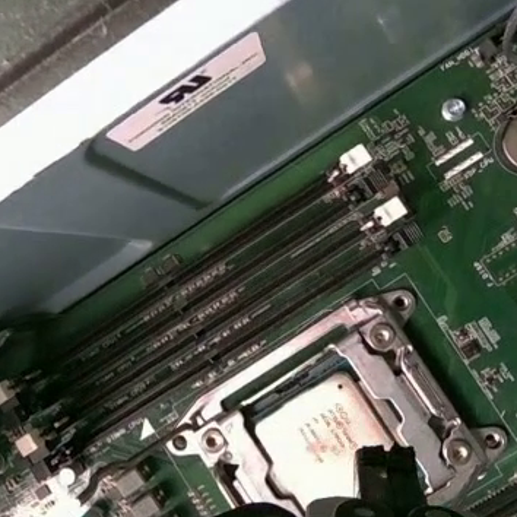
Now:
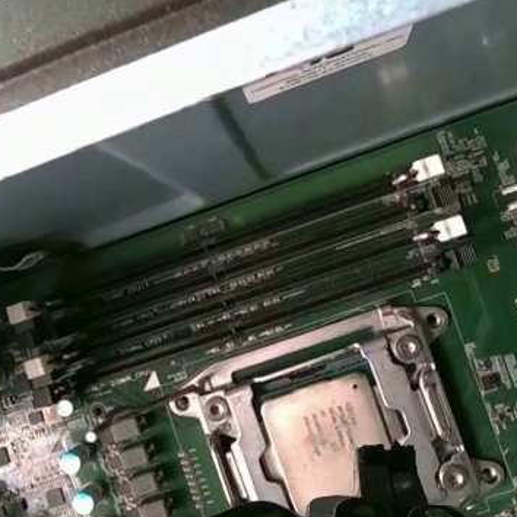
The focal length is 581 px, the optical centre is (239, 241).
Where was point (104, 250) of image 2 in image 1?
[70, 312]
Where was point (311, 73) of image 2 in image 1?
[183, 109]
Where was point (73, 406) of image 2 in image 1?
[75, 472]
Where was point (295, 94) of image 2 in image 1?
[177, 131]
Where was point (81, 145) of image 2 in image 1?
out of view
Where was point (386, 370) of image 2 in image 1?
[366, 363]
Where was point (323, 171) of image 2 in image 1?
[260, 185]
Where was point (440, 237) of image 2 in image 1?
[383, 222]
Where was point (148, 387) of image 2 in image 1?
[143, 436]
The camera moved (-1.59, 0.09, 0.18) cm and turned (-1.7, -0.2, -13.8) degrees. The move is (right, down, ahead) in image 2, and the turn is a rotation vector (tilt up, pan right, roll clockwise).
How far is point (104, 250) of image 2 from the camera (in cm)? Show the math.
Match in image 1: (70, 312)
Lens distortion: small
Without the rotation = (70, 312) rotated by (1.7, 0.2, 13.8) degrees = (63, 253)
Parallax in x = 63 − 104 = -41 px
Pixels from centre = 63 − 239 = -176 px
Depth = (focal length × move right − pixels from centre × move ahead) ÷ parallax = (581 × (-1.59) − (-176) × 0.18) ÷ (-41) = (-923.79 − (-31.68)) ÷ (-41) = -892.11 ÷ (-41) = 21.8 cm
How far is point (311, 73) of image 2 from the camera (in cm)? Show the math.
Match in image 1: (183, 109)
Lens distortion: small
Without the rotation = (183, 109) rotated by (1.7, 0.2, 13.8) degrees = (220, 82)
Parallax in x = 220 − 311 = -91 px
Pixels from centre = 220 − 239 = -19 px
Depth = (focal length × move right − pixels from centre × move ahead) ÷ parallax = (581 × (-1.59) − (-19) × 0.18) ÷ (-91) = (-923.79 − (-3.42)) ÷ (-91) = -920.37 ÷ (-91) = 10.1 cm
